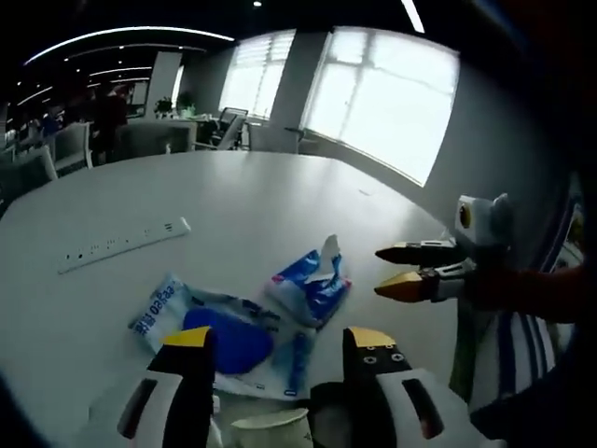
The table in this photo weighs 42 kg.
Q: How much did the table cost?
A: I can't tell its price from the photo.
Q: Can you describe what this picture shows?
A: A wide-angle view from a gripper over a white table in an office, with blue and white packaging, a flat white strip with sockets and another gripper on the right.
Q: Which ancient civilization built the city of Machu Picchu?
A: The Inca
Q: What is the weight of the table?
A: 42 kg
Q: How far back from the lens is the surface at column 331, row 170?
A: Around 0.91 metres.
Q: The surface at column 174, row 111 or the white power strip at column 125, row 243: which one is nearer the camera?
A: The white power strip at column 125, row 243.
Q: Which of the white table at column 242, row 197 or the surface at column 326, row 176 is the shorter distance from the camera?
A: The white table at column 242, row 197.
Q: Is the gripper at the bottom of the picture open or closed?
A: It is open, with its two fingers apart.
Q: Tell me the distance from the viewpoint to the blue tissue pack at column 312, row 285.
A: Around 0.28 metres.
